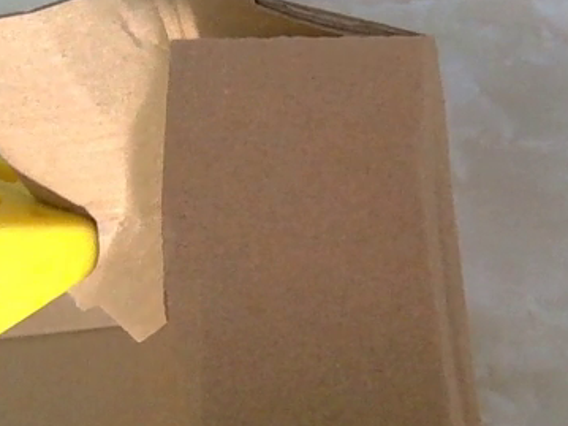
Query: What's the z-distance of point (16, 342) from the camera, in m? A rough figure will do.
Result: It's roughly 0.26m from the lens.
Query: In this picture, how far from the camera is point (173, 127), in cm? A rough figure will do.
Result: 10cm from the camera.
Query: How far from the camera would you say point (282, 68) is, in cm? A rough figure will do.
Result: It's about 10cm away.
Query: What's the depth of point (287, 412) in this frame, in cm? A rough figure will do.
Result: 8cm from the camera.
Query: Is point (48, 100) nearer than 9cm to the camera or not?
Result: no
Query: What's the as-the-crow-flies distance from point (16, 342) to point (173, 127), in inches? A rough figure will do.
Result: Around 8in.
